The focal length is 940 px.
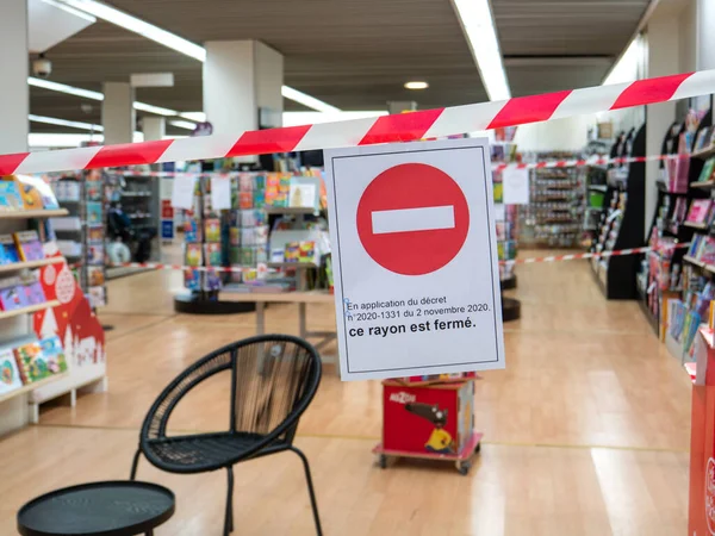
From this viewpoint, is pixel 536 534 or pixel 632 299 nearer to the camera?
pixel 536 534

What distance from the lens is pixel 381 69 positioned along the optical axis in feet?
42.9

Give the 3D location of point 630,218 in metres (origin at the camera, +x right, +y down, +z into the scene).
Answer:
(3.14, -0.57, 10.80)

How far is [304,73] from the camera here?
1327 centimetres

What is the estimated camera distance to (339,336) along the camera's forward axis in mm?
1796

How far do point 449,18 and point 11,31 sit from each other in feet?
15.8

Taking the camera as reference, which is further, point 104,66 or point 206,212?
point 104,66

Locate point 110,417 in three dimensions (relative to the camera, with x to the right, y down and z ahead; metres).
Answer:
(-1.50, 0.91, 5.70)

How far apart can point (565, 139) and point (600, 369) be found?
46.5 feet

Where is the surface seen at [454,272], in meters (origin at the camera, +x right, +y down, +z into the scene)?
(0.18, 0.01, 1.77)

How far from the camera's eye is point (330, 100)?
17469 millimetres

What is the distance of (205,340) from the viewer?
8625 millimetres

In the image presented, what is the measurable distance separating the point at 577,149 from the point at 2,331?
16747 mm

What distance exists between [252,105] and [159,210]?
9.83 meters

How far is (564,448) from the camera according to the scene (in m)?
4.94

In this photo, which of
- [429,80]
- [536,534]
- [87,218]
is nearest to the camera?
[536,534]

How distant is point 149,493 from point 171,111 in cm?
1753

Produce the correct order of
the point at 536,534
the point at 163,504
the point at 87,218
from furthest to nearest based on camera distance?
1. the point at 87,218
2. the point at 536,534
3. the point at 163,504

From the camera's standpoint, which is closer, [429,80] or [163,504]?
[163,504]

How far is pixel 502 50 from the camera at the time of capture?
1139 centimetres

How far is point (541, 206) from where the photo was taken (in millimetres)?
21016

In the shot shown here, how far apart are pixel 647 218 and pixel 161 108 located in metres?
11.5

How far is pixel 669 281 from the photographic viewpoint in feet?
27.2
